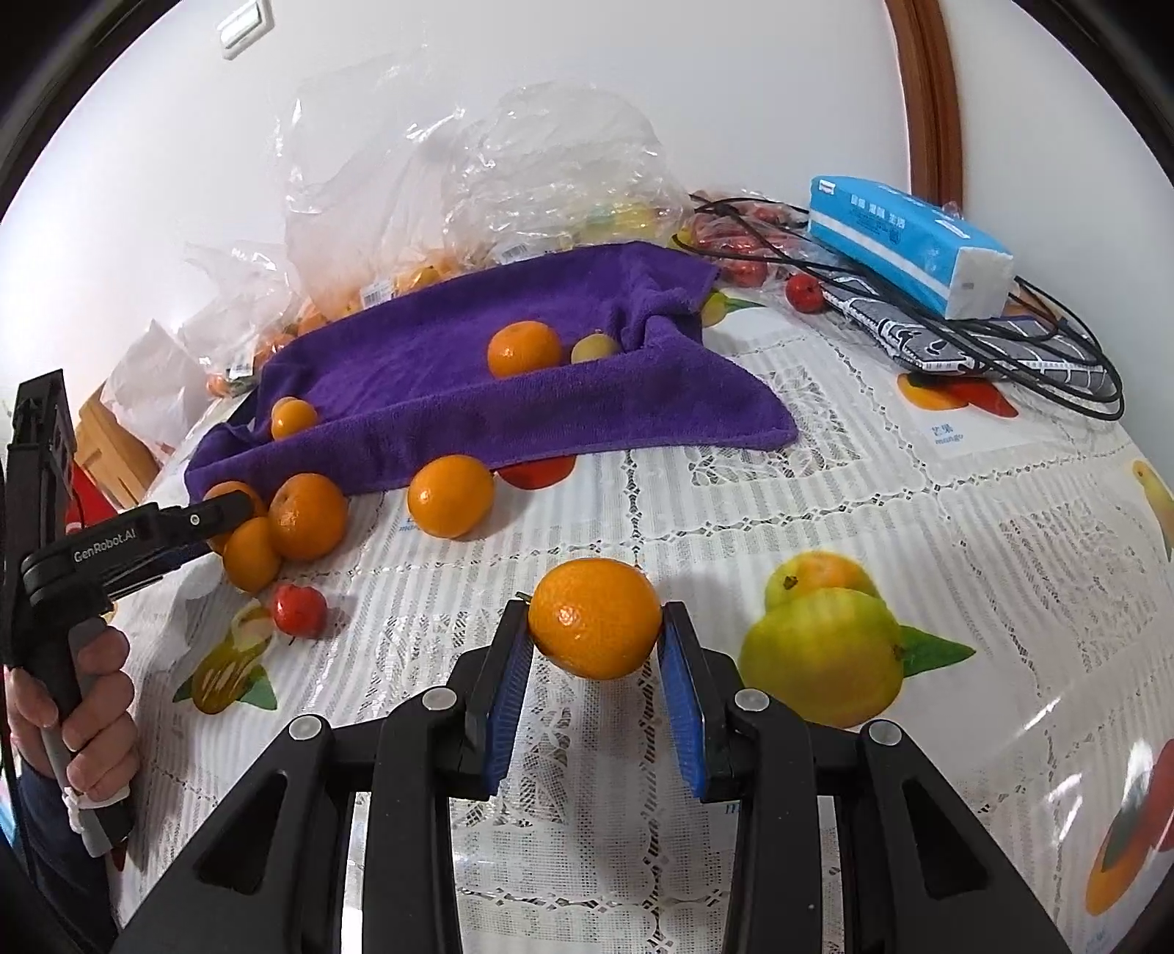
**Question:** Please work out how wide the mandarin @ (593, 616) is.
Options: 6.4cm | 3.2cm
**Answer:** 3.2cm

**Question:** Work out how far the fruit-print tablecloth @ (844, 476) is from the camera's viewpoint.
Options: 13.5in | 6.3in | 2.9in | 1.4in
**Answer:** 6.3in

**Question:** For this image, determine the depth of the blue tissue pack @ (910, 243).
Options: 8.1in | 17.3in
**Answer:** 8.1in

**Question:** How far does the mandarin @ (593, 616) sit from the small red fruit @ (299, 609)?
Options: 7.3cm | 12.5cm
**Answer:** 12.5cm

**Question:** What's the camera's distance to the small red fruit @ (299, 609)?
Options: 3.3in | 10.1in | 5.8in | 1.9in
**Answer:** 5.8in

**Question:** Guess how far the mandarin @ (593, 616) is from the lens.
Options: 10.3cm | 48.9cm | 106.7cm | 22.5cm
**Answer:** 10.3cm

